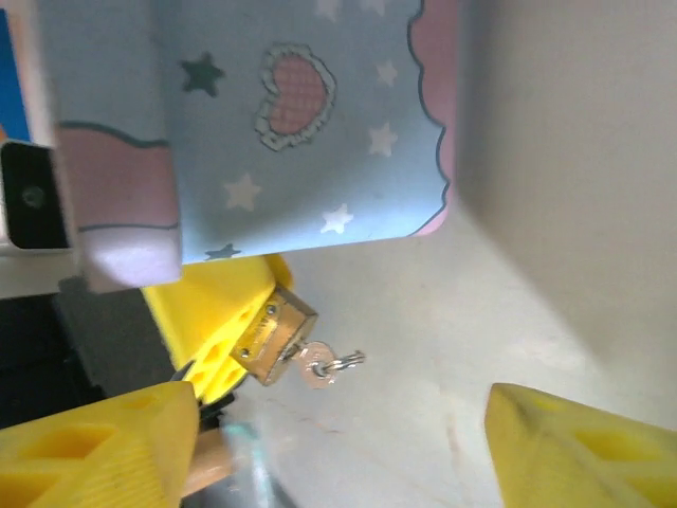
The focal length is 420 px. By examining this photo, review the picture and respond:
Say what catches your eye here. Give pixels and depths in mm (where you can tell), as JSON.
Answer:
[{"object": "key", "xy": [318, 366]}, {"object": "padlock", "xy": [273, 337], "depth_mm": 135}]

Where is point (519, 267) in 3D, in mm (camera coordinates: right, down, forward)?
(47, 4, 106)

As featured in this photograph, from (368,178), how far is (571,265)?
51 millimetres

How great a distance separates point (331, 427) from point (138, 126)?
18.5cm

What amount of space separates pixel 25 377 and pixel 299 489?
0.19 meters

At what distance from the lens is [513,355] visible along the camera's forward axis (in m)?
0.11

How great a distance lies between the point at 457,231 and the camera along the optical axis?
121mm

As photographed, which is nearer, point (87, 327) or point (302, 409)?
point (87, 327)

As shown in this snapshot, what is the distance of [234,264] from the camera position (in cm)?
13.1

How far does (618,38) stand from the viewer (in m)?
0.08

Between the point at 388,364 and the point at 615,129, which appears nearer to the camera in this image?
the point at 615,129

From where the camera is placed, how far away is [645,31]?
0.08 m

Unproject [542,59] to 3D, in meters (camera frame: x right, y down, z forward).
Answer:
(0.047, -0.043, 0.093)

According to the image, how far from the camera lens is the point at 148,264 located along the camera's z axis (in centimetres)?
7.0

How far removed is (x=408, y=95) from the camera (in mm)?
85

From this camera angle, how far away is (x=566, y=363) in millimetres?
99

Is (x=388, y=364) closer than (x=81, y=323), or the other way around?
(x=81, y=323)

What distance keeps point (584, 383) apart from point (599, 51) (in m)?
0.07
